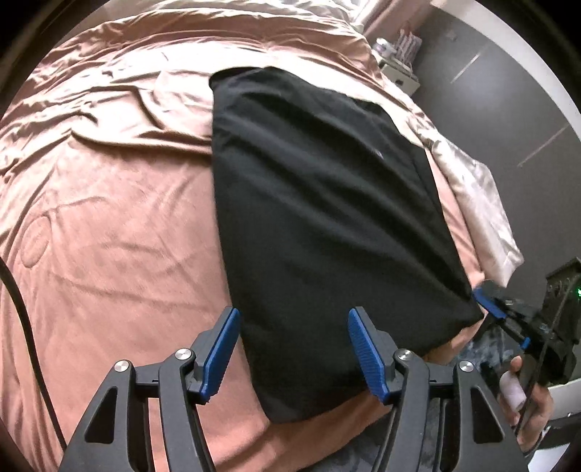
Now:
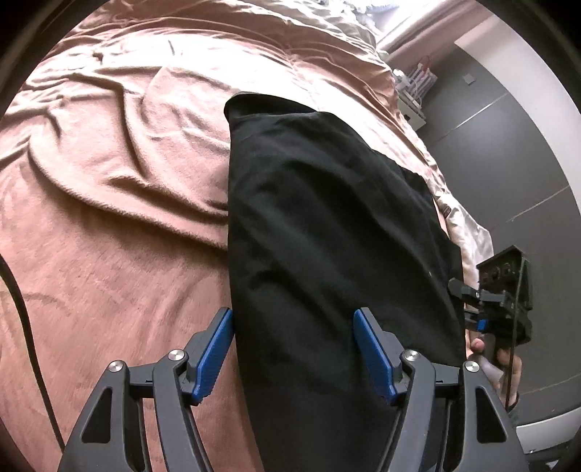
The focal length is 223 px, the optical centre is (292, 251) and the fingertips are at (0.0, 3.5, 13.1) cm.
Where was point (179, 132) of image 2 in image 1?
[181, 105]
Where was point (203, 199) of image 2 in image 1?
[199, 134]
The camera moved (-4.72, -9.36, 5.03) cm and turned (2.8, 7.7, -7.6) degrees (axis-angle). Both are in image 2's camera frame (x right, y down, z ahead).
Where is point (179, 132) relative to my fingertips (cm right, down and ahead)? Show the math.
Match in image 1: (181, 105)
Lens distortion: too large to triangulate
Depth by eye ≈ 15.3 cm
Right of the camera ≈ -9.7 cm
Down from the camera ≈ -10.2 cm
From the fingertips = (right, down, depth) - fingertips = (-9.7, -10.2, 15.3) - (0.0, 3.5, 13.1) = (-9.7, -13.7, 2.2) cm
Between the fingers? no
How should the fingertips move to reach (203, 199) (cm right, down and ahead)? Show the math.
Match in image 1: (199, 134)
Lens distortion: too large to triangulate
Depth by eye ≈ 14.5 cm
Right of the camera ≈ -6.3 cm
Down from the camera ≈ -3.7 cm
From the fingertips = (right, down, depth) - fingertips = (-6.3, -3.7, 14.5) - (0.0, 3.5, 13.1) = (-6.3, -7.2, 1.4) cm
Between the fingers? no
